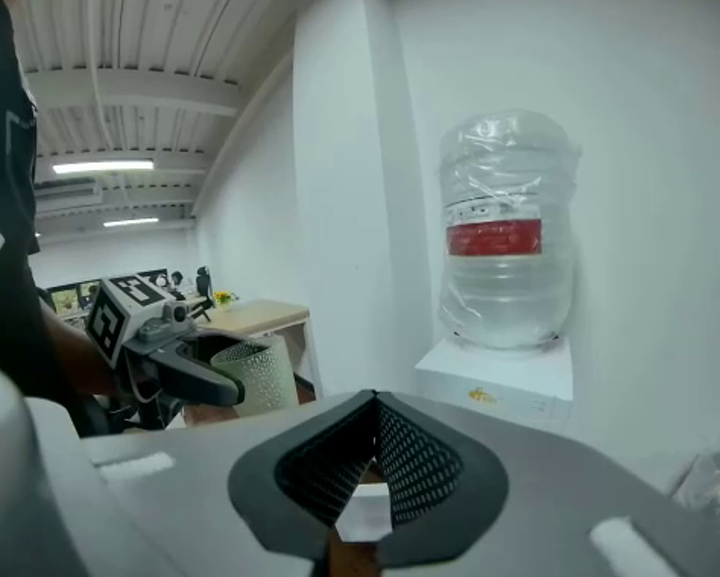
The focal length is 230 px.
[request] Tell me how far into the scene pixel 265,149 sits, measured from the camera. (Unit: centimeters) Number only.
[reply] 172.5
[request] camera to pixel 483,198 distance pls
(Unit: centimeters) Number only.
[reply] 33.2
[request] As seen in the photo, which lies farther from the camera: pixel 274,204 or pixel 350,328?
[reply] pixel 274,204
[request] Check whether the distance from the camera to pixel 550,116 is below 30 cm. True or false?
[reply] false
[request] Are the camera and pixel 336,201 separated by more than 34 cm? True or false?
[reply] true
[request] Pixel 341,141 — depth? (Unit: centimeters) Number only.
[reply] 77.3
